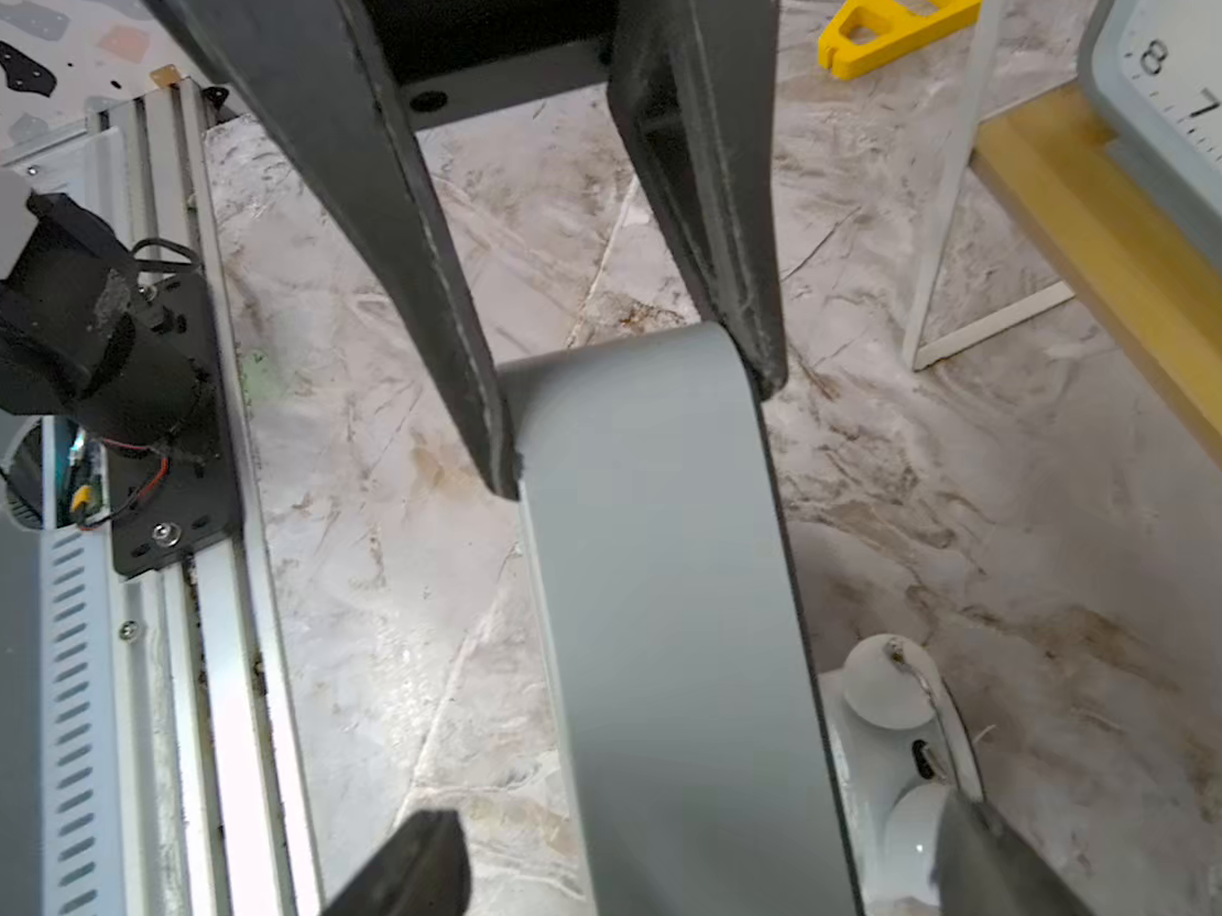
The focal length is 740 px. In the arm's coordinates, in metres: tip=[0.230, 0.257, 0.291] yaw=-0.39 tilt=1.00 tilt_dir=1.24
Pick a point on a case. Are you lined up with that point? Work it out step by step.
Case: pixel (666, 635)
Going straight down, the gripper lands at: (719, 850)
Error right in the image ~ -0.007 m
Error up in the image ~ 0.027 m
Image right, in the arm's axes = (cos(yaw), sin(yaw)) = (cos(-0.39), sin(-0.39)) = (0.925, -0.380)
Image up, in the arm's axes = (-sin(yaw), cos(yaw)) = (0.380, 0.925)
Move = error right * image right + error up * image up = -0.007 * (0.925, -0.380) + 0.027 * (0.380, 0.925) = (0.004, 0.028) m
Goal = tip + move = (0.230, 0.257) + (0.004, 0.028) = (0.234, 0.285) m
Distance to move = sqrt(0.004**2 + 0.028**2) = 0.028 m
Lined up (within 0.02 m)? 0.028 >= 0.02, so no
